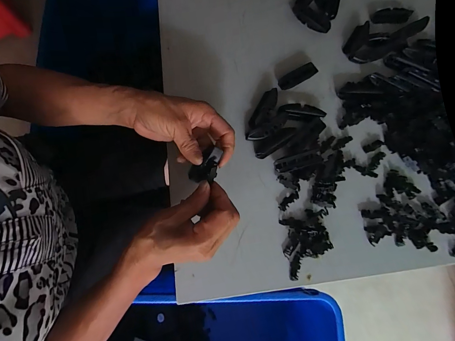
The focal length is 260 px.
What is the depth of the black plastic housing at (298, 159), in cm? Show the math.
Edges: (274, 168), (321, 155)
Actual span ≈ 7.0 cm
Apparent span = √((321 - 274)² + (168 - 155)²) = 49 px
Depth = focal length · actual span / apparent span = 260 · 7.0 / 49 = 37.1 cm
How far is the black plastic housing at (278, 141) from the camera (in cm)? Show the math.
Edges: (255, 154), (296, 128)
Actual span ≈ 7.1 cm
Apparent span = √((296 - 255)² + (154 - 128)²) = 49 px
Depth = focal length · actual span / apparent span = 260 · 7.1 / 49 = 37.7 cm
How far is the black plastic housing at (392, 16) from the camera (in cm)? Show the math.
Edges: (370, 15), (411, 15)
Actual span ≈ 7.3 cm
Apparent span = 411 - 370 = 41 px
Depth = focal length · actual span / apparent span = 260 · 7.3 / 41 = 46.3 cm
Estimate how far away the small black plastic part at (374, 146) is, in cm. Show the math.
Edges: (363, 150), (383, 142)
Actual span ≈ 3.4 cm
Apparent span = √((383 - 363)² + (150 - 142)²) = 22 px
Depth = focal length · actual span / apparent span = 260 · 3.4 / 22 = 40.2 cm
